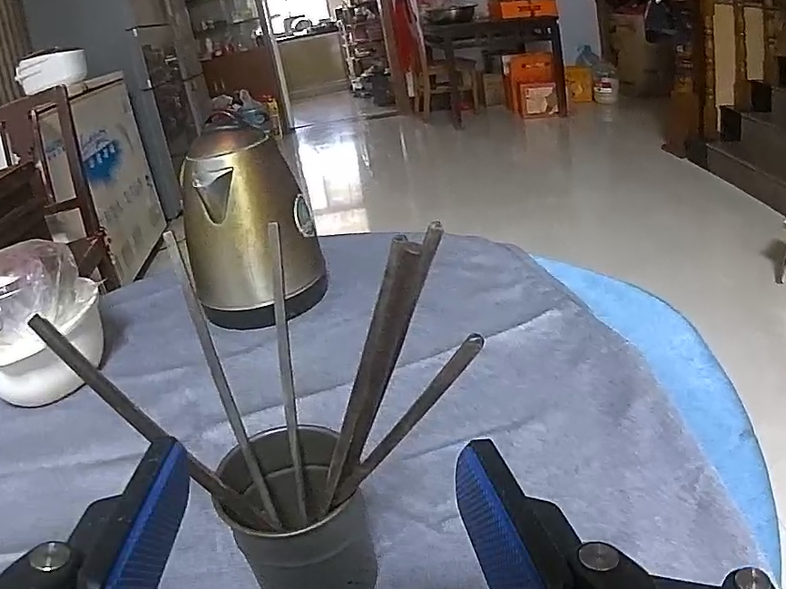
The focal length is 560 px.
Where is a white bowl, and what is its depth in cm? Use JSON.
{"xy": [36, 377], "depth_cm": 53.5}
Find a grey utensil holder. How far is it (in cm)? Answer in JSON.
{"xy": [314, 574], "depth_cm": 27.0}
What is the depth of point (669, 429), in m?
0.34
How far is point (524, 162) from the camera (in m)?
2.86
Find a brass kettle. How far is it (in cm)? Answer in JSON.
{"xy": [239, 185], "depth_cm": 56.7}
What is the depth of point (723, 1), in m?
2.05
